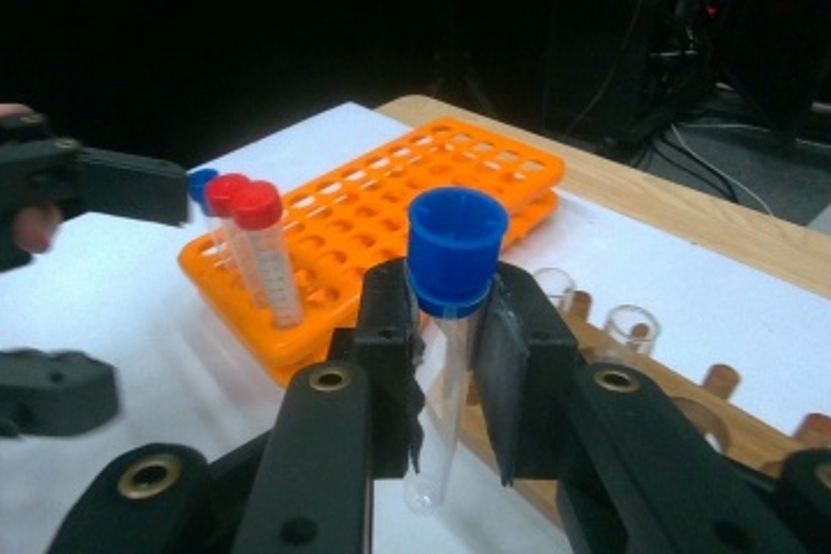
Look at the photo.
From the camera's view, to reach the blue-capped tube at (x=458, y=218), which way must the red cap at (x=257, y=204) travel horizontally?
right
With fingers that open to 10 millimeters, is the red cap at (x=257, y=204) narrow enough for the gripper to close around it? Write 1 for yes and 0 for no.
0
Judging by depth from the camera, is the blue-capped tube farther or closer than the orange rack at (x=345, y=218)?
closer
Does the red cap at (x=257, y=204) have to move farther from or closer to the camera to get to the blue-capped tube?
closer
